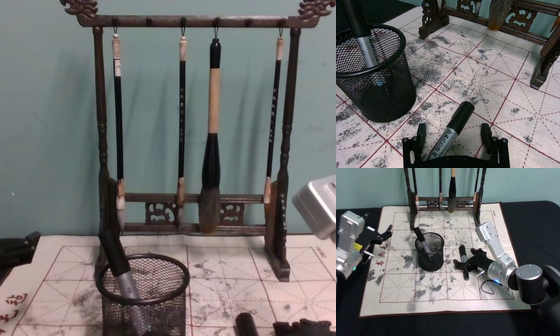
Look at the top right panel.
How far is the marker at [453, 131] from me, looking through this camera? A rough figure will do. ~0.16 m.
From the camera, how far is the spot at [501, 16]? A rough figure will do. ~0.21 m.
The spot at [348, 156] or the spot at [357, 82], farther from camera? The spot at [348, 156].
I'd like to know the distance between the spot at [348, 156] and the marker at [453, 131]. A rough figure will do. ~0.12 m.
